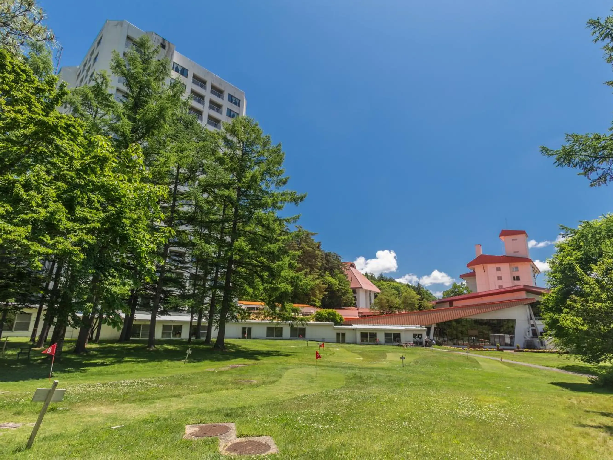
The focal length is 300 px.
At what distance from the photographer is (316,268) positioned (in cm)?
5812

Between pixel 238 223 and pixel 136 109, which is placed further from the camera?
pixel 238 223

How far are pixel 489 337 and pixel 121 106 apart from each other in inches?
1908

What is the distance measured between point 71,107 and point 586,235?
99.9ft

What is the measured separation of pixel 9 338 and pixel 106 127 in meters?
23.7

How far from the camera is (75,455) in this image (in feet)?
16.0

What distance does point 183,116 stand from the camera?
26.4m

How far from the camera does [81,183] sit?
42.6 feet

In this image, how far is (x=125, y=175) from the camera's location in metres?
14.5

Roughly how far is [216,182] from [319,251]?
40877 mm

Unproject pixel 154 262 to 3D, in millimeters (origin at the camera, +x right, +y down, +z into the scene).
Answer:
(-7876, 1666, 15755)

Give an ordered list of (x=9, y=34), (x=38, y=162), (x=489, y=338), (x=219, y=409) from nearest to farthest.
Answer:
1. (x=9, y=34)
2. (x=219, y=409)
3. (x=38, y=162)
4. (x=489, y=338)

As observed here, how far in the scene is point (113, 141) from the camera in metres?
18.8

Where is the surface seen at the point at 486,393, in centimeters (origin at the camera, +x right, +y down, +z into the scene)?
(691, 629, 1167)

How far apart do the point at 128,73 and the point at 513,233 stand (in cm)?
7187

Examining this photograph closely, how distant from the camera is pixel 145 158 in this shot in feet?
65.2

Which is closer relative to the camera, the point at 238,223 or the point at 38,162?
the point at 38,162

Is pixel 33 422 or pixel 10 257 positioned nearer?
pixel 33 422

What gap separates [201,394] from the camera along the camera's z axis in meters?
9.68

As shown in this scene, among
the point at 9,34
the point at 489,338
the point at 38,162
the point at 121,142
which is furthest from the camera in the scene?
the point at 489,338

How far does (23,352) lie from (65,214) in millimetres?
12205

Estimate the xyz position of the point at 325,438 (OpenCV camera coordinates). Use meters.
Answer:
(0.38, 4.19, 6.12)

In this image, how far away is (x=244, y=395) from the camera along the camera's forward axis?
968cm
